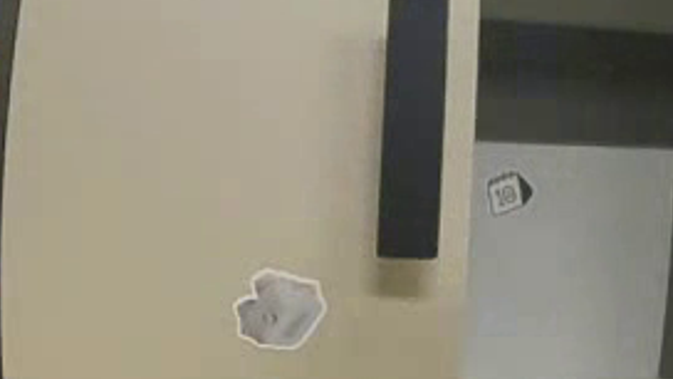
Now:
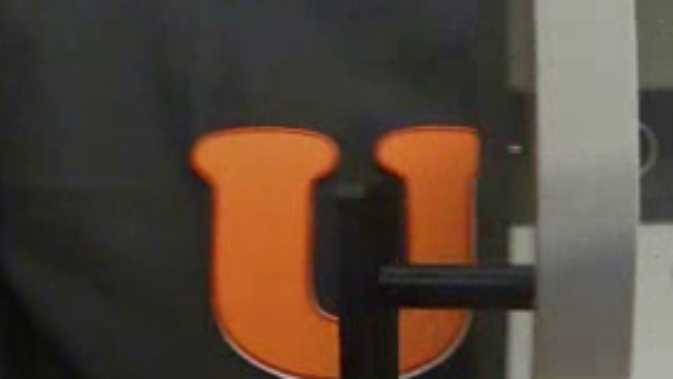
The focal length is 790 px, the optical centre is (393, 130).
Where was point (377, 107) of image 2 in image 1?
hidden
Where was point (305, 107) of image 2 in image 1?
hidden
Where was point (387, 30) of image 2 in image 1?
out of view
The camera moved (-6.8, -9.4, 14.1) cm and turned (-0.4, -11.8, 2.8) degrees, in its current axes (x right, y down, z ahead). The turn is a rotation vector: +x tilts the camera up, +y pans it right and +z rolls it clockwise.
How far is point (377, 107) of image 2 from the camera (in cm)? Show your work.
In image 1: hidden, so can't triangulate
Depth by eye ≈ 63.2 cm
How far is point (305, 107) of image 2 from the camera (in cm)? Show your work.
In image 1: hidden, so can't triangulate
Depth by eye ≈ 63.5 cm
